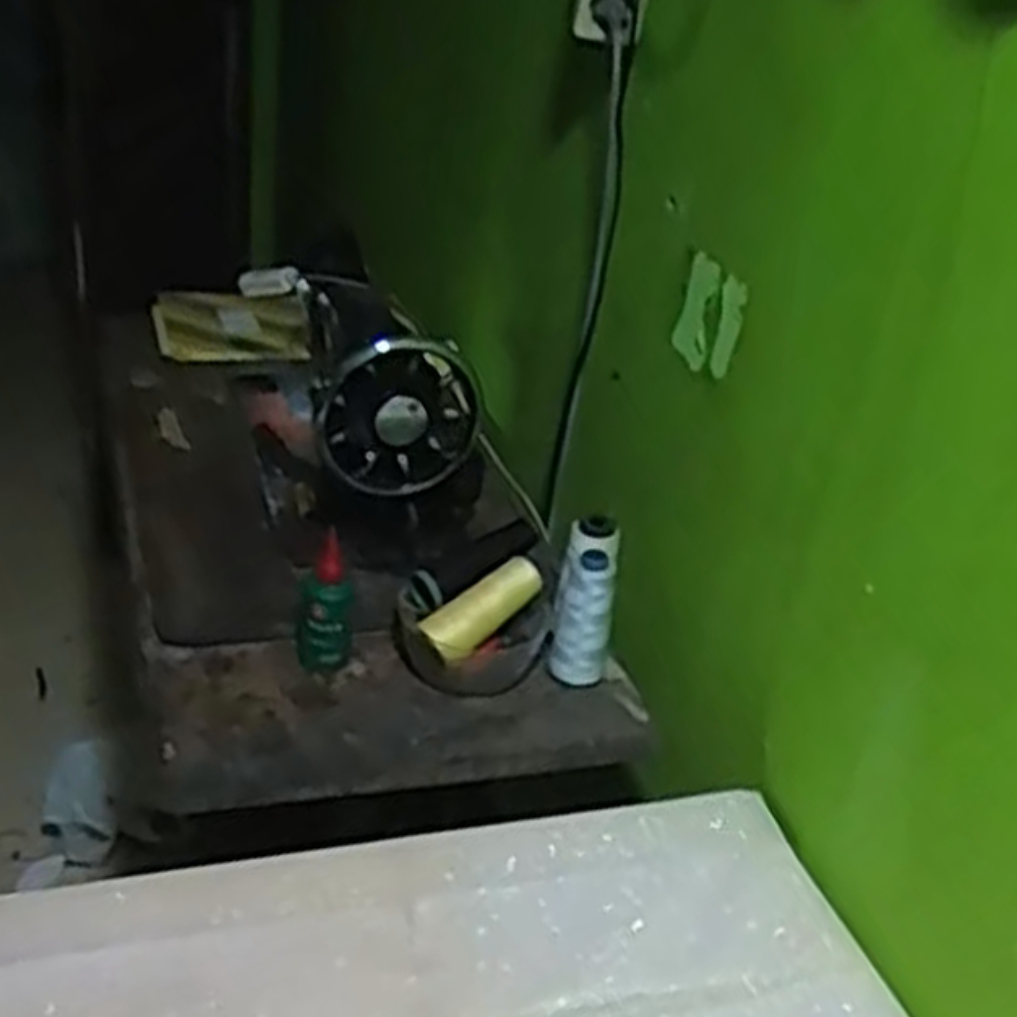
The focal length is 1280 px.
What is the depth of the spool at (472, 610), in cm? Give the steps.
Opposite edges: (431, 646), (539, 571)
Actual size ~ 10.5 cm
Size in the image = sqrt((539 - 431)**2 + (646 - 571)**2) = 131 px
Depth = focal length * actual size / size in the image = 1280 * 10.5 / 131 = 102.6 cm
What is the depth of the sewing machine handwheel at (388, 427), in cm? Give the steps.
Opposite edges: (315, 418), (480, 418)
Actual size ~ 13.4 cm
Size in the image = 480 - 315 = 165 px
Depth = focal length * actual size / size in the image = 1280 * 13.4 / 165 = 104.0 cm
